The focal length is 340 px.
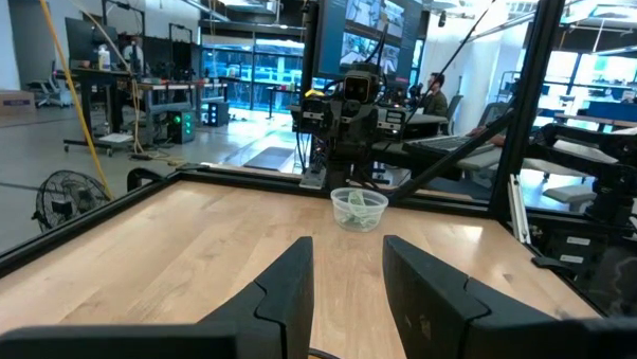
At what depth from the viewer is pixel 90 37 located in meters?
3.786

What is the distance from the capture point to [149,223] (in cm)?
55.5

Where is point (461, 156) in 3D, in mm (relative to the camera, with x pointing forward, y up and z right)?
(753, 51, 314)

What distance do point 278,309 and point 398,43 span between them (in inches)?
64.21

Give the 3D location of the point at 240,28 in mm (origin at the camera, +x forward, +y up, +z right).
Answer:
(5175, 2280, -1173)

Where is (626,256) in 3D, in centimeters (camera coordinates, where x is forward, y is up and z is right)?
(76.1, -17.2, 68.7)

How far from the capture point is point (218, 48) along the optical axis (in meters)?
5.185

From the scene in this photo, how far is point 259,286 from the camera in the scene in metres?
0.071

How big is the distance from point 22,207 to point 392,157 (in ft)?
8.982

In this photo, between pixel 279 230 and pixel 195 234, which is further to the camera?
pixel 279 230

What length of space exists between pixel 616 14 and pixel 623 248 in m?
5.403

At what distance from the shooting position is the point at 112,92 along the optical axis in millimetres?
4213

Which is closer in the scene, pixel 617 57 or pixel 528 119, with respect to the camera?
pixel 528 119

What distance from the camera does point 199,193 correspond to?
71.7 cm

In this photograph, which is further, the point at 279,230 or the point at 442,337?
the point at 279,230

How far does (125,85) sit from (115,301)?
446.1 cm

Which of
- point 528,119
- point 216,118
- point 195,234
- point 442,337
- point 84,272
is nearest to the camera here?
point 442,337

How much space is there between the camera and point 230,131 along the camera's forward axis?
553.9 centimetres

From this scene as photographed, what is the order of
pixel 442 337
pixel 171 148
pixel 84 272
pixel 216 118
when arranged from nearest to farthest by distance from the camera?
pixel 442 337 < pixel 84 272 < pixel 171 148 < pixel 216 118

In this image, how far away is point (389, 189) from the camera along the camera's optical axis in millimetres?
847

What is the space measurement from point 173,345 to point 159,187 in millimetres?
741

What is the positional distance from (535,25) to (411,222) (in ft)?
1.456

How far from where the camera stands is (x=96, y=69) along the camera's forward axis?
378.9 centimetres
